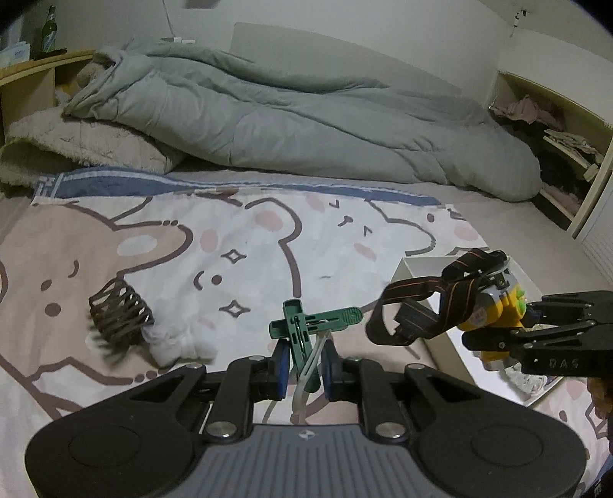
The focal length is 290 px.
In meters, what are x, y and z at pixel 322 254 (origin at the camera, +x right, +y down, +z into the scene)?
(0.024, -0.037, 0.442)

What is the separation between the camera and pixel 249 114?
0.619 meters

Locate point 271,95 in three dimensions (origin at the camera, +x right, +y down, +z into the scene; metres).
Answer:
(-0.099, -0.506, 0.674)

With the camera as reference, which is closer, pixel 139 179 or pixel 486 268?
pixel 486 268

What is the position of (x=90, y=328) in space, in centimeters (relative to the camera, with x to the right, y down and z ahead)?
(-25.3, 5.9, 26.1)

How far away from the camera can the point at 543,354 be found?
12.1 cm

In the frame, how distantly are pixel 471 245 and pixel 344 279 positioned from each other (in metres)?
0.367

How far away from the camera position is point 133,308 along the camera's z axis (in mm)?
255

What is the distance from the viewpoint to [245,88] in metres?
0.648

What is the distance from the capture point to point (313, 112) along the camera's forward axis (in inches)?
26.86

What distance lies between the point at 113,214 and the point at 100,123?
23.6 cm

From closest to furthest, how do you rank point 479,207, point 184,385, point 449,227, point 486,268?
point 184,385 < point 486,268 < point 449,227 < point 479,207

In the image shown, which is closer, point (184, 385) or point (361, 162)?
point (184, 385)

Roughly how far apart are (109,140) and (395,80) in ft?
3.880

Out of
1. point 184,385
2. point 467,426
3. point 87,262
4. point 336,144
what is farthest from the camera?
point 336,144

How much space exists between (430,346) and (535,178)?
4.066 ft

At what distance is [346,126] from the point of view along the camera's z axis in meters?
0.697

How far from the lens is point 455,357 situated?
0.965ft

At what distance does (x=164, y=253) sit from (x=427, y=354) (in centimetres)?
38.8

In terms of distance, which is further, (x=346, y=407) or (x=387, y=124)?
(x=387, y=124)

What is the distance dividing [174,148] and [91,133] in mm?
211

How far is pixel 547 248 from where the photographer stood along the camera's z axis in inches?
29.33

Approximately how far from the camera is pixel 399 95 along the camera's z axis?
0.925 metres
